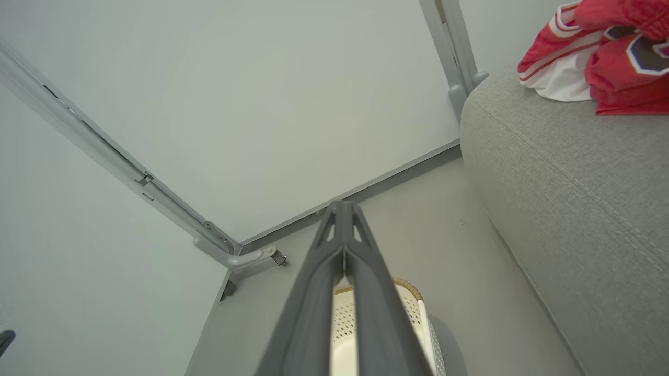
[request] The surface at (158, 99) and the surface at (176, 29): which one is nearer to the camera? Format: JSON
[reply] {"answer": "surface at (176, 29)"}
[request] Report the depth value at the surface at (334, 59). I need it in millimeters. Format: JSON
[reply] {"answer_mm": 656}
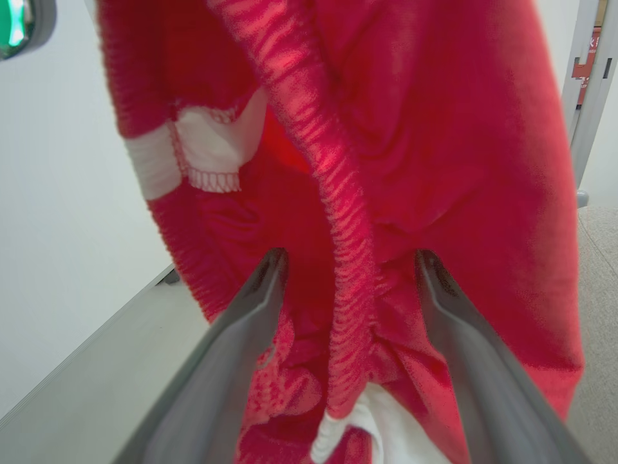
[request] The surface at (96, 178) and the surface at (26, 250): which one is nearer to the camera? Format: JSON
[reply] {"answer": "surface at (26, 250)"}
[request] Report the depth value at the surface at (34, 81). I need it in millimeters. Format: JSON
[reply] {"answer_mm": 585}
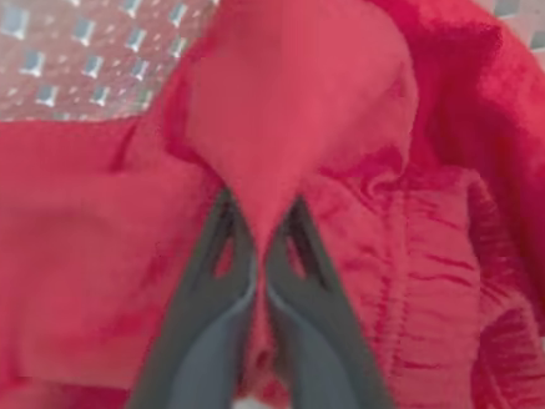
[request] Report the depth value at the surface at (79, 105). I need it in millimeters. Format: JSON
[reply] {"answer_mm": 138}
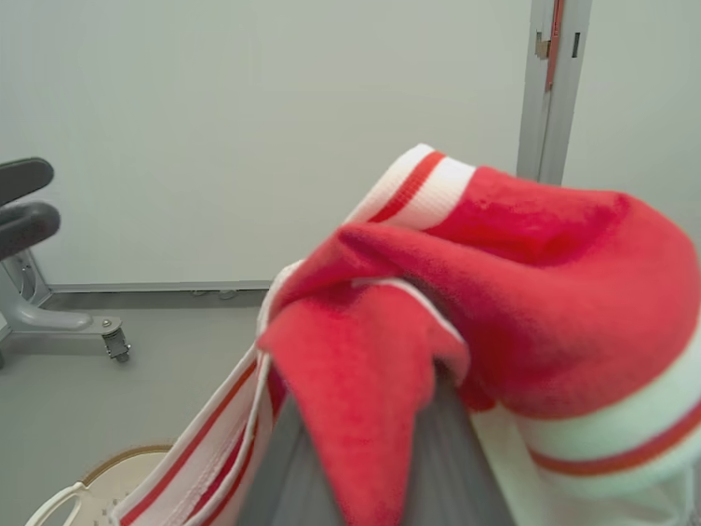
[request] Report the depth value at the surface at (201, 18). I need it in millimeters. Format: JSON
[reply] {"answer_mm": 666}
